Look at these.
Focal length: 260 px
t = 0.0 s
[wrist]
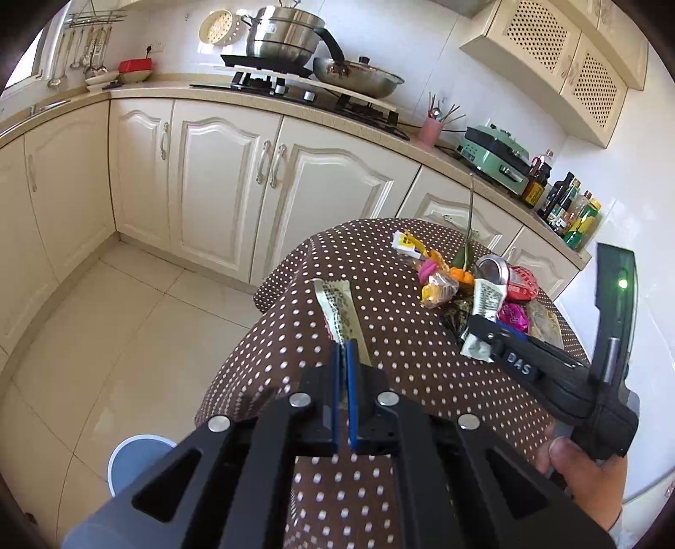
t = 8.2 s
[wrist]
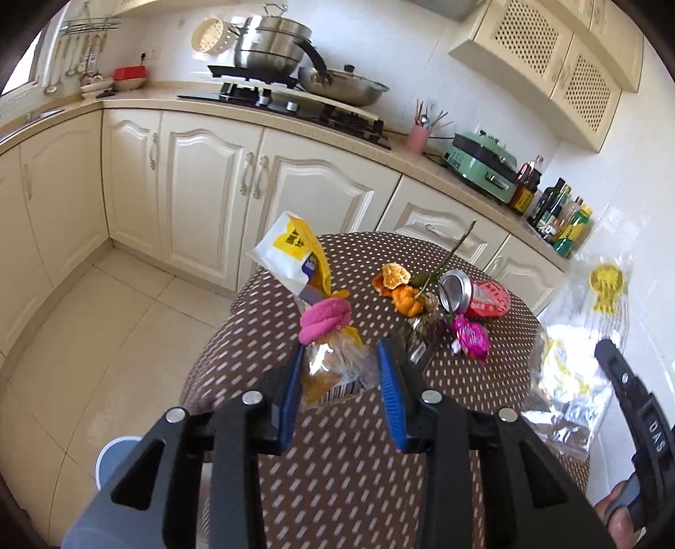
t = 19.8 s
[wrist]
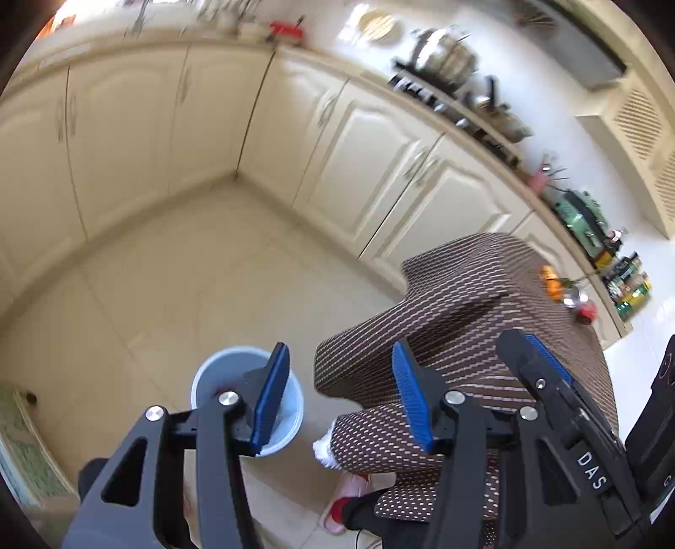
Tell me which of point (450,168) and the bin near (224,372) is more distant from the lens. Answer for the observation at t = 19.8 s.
Probably point (450,168).
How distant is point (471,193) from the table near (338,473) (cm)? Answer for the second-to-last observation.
That's roughly 77.5cm.
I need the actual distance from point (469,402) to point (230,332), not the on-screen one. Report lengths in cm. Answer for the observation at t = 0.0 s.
About 91.6cm, straight-line.
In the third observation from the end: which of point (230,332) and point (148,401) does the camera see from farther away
That would be point (230,332).
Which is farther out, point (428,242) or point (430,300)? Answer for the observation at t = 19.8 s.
Point (428,242) sits farther back.
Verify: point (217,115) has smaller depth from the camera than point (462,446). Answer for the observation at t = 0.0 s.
No.
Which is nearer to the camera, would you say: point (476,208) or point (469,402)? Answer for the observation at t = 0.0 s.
Point (469,402) is the nearer one.
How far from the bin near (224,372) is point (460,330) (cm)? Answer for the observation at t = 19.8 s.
It comes to 52.9cm.
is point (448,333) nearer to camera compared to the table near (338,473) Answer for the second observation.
No.
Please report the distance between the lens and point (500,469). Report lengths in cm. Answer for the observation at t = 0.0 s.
Estimated at 5.0cm.
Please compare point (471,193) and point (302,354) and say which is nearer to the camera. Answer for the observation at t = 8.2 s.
Point (302,354), by the look of it.
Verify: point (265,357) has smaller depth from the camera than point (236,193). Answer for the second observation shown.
Yes.
